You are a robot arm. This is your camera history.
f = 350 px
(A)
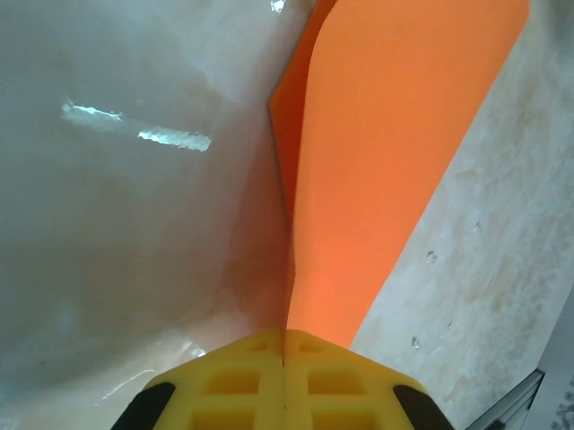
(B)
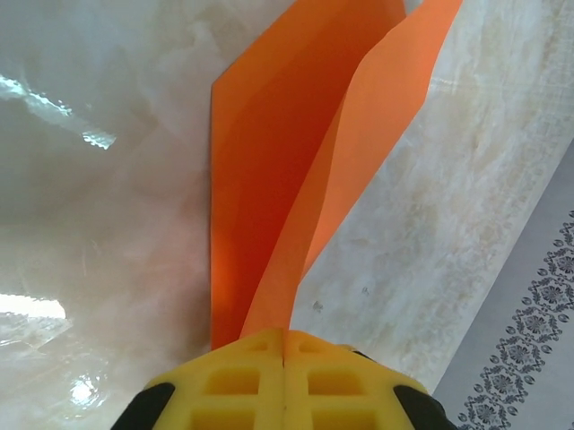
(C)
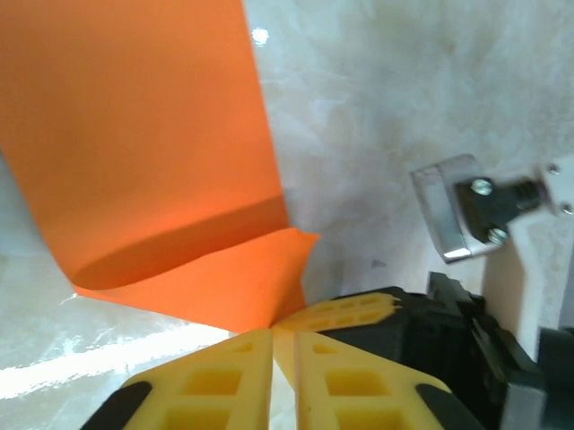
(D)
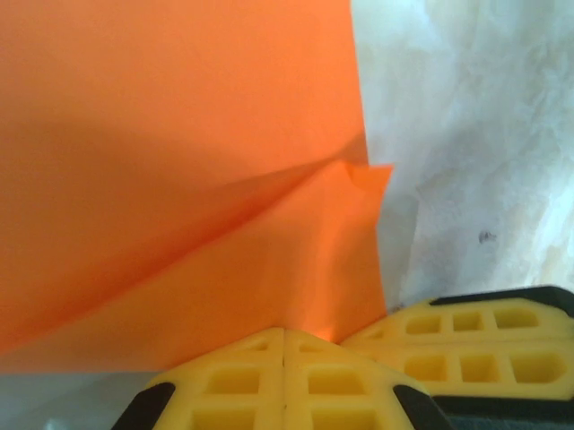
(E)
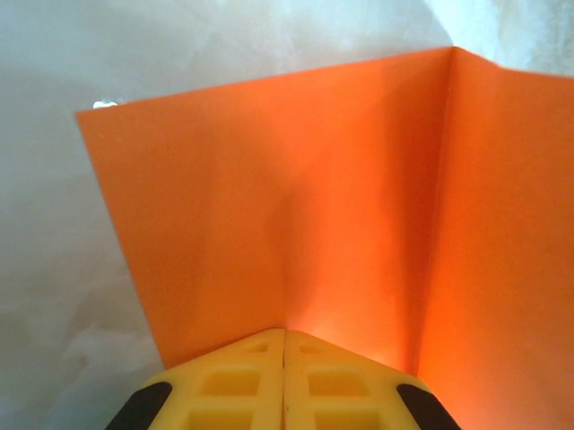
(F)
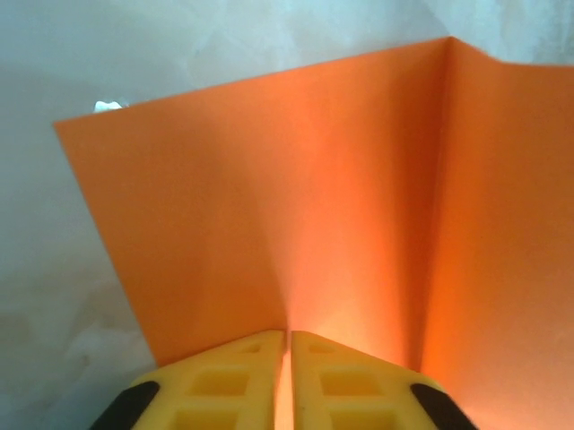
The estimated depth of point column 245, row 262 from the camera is 7.3 centimeters.
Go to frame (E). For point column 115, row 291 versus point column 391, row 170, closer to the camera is point column 115, row 291.
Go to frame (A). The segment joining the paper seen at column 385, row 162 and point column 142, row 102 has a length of 9.1 centimeters.
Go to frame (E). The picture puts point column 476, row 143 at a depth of 8.3 centimeters.
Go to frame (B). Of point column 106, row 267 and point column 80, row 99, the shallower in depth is point column 80, row 99.
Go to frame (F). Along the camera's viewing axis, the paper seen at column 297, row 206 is 7.6 centimeters out.
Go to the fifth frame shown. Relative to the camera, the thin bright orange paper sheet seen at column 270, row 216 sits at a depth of 7.3 centimeters.
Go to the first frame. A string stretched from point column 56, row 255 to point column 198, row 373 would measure 3.9 centimeters.
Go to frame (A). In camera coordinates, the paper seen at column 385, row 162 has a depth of 13.3 centimeters.
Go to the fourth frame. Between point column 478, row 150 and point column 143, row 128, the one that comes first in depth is point column 143, row 128.
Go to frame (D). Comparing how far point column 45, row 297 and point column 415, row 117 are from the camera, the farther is point column 415, row 117.
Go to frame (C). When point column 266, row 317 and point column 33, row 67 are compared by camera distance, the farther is point column 266, row 317.
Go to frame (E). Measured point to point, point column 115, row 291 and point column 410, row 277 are 8.0 centimeters apart.
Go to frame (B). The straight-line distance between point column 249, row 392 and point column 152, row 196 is 6.8 centimeters.
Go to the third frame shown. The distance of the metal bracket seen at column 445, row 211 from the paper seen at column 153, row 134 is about 10.8 centimeters.
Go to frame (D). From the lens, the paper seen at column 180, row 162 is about 6.7 centimeters away.
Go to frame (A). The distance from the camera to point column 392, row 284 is 16.8 centimeters.
